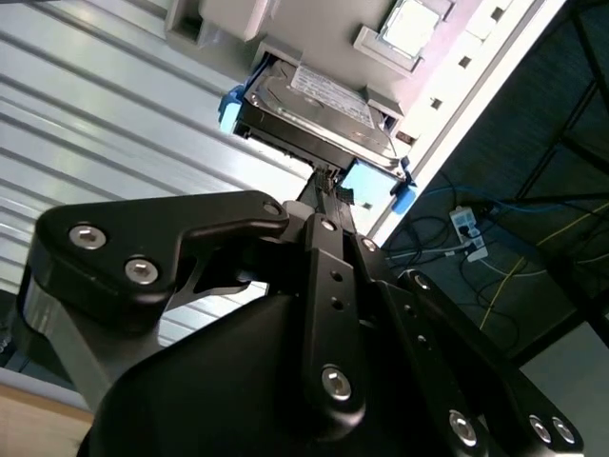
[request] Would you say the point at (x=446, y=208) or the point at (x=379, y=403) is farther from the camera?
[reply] The point at (x=446, y=208).
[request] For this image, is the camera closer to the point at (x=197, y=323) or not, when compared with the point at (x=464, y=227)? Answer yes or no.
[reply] Yes.
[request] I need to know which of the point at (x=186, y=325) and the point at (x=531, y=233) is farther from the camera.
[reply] The point at (x=531, y=233).
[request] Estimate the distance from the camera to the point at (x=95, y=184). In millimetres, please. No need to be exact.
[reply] Approx. 403mm.
